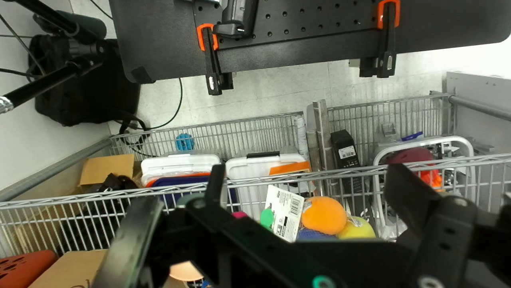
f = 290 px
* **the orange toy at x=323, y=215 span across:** 77mm.
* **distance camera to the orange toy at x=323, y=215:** 529mm.
